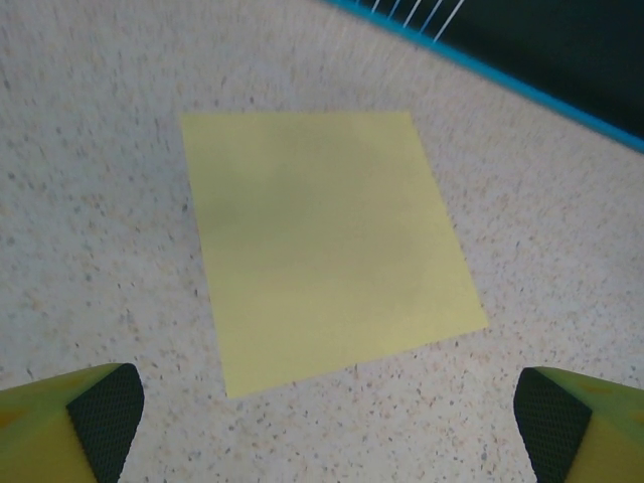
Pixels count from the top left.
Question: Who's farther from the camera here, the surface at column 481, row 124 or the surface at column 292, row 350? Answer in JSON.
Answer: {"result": "surface at column 481, row 124"}

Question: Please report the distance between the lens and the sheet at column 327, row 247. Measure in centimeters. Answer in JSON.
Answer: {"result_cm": 27.8}

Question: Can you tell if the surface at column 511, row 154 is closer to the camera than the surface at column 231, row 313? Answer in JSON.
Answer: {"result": false}

